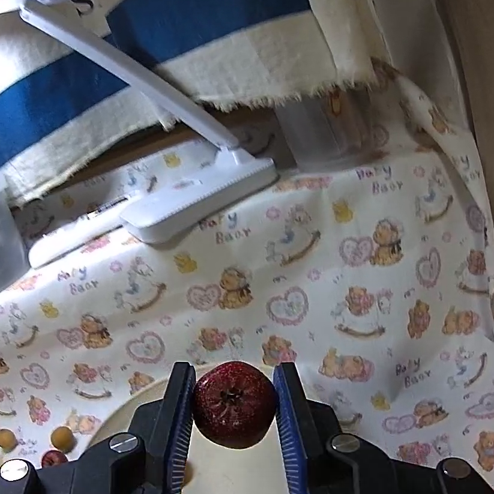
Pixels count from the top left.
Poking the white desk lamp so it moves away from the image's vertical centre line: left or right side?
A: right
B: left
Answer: A
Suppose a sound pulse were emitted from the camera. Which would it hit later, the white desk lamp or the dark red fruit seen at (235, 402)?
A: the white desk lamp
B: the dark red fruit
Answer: A
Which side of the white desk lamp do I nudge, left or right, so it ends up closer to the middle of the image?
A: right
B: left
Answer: B
